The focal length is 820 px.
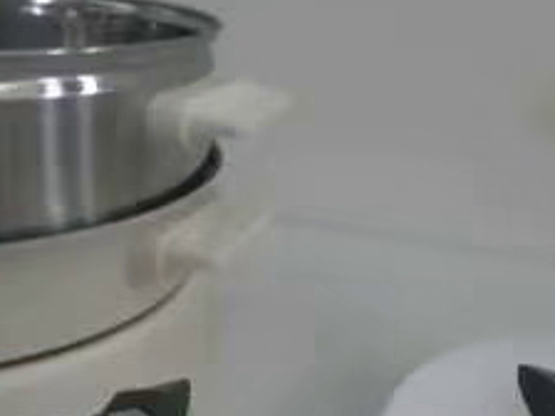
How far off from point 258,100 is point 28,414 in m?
0.17

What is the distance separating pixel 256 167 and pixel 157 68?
42.1 cm

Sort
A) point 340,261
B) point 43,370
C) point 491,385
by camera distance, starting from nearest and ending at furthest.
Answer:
point 43,370
point 491,385
point 340,261

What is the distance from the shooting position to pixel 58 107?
32.0 cm

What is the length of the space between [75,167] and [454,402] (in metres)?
0.27

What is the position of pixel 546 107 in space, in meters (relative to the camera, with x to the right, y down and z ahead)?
(0.228, -0.085, 0.683)

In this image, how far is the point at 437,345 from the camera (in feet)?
1.86

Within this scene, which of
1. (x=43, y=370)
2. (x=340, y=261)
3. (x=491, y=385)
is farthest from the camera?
(x=340, y=261)

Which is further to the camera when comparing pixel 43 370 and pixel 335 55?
pixel 335 55

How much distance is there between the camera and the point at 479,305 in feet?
2.07

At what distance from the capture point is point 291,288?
64.2 cm

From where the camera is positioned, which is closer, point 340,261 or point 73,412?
point 73,412

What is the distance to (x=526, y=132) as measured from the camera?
69.4 centimetres

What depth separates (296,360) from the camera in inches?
21.36

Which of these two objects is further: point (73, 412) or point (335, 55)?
point (335, 55)

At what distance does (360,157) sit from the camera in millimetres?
742

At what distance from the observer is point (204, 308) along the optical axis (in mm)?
459

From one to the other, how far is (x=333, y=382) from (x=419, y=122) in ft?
0.93

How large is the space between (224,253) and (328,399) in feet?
0.57

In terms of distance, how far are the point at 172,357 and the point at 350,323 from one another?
207 mm

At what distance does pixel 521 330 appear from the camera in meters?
0.60

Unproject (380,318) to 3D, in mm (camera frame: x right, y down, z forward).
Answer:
(76, 81, 604)

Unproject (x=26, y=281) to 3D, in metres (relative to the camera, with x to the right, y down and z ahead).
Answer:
(-0.100, 0.029, 0.333)
